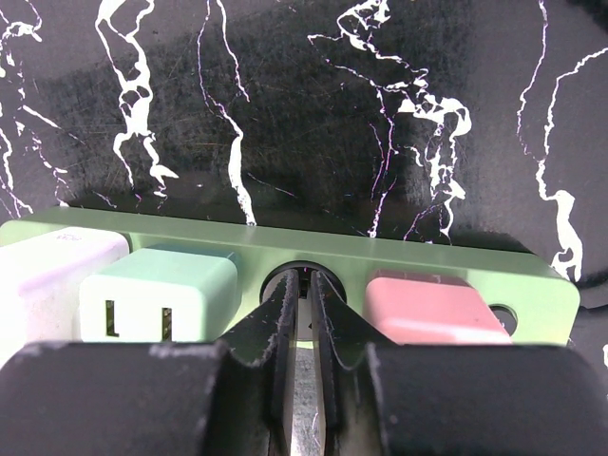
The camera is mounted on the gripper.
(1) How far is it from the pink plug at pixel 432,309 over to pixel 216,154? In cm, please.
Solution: 11.5
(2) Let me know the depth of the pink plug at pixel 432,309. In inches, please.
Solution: 4.7
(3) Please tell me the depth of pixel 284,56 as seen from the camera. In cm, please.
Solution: 15.5
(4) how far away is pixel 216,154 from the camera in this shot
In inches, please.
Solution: 6.7
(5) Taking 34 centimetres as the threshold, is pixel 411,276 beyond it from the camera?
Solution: nope
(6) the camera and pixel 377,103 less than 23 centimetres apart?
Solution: yep
